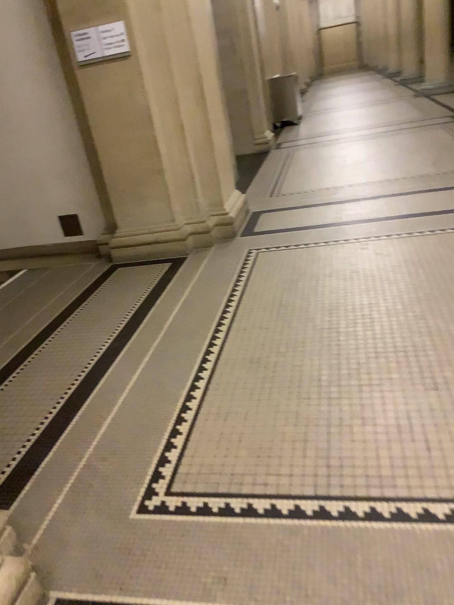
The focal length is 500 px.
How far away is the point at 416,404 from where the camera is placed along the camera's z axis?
6.70 ft

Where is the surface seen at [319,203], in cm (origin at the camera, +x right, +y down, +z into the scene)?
(91, -91, 489)

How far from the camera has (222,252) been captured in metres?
4.18

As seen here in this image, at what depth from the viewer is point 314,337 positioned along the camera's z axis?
2660mm

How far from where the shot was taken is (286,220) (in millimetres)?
4625

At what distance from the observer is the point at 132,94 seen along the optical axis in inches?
153

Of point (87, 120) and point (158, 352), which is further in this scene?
point (87, 120)

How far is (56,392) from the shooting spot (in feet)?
8.58

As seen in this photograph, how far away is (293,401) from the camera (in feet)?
7.21

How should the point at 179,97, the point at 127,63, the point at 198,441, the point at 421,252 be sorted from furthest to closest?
the point at 179,97, the point at 127,63, the point at 421,252, the point at 198,441

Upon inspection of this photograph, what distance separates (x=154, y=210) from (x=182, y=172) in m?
0.41

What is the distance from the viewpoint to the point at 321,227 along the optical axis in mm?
4324

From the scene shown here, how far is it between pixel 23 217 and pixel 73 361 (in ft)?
8.29

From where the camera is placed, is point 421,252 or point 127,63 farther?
point 127,63

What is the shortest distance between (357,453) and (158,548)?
30.7 inches

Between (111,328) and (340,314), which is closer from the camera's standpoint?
(340,314)

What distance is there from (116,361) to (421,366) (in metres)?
1.59

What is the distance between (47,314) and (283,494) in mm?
2472

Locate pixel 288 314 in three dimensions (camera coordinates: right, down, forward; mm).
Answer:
(370, 109, 2953)

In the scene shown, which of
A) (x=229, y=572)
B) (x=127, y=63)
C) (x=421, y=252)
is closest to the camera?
(x=229, y=572)

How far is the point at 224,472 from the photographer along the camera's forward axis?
1.89m

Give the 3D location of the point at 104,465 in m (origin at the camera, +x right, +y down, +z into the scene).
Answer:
(-0.49, 0.69, 2.03)

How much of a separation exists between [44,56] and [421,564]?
14.4 feet
